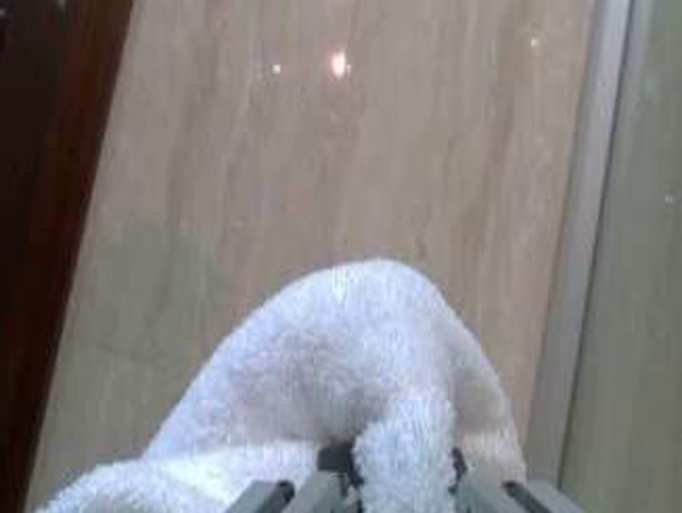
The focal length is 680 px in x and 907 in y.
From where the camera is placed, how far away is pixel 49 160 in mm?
730

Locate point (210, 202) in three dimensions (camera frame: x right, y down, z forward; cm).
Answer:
(-14.0, -4.5, 74.8)

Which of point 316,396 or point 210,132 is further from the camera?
point 210,132

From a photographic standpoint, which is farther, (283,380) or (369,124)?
(369,124)

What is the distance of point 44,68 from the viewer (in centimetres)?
85.6

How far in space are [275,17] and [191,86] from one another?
10.9 centimetres

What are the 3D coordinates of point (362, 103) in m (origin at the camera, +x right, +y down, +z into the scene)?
(0.026, -0.127, 0.759)

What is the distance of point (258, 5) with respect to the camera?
765 mm

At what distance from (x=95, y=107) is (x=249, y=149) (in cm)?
16.7

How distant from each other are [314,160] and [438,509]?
59.1cm

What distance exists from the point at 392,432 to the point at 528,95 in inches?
24.68

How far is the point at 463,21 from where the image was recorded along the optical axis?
76.8 cm

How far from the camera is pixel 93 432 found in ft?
2.382

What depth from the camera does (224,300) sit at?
0.739 m

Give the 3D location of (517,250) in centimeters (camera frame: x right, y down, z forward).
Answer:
(19.6, -0.5, 74.7)

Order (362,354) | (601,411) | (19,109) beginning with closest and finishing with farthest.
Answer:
(362,354) < (601,411) < (19,109)

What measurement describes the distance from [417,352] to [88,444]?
1.971 ft

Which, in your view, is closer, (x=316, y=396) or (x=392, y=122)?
(x=316, y=396)

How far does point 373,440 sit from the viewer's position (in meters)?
0.194

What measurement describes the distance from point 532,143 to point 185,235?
1.281 feet

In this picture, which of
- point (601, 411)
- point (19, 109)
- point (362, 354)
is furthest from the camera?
point (19, 109)

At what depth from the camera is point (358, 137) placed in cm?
75.6

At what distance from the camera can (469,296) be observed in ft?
2.443
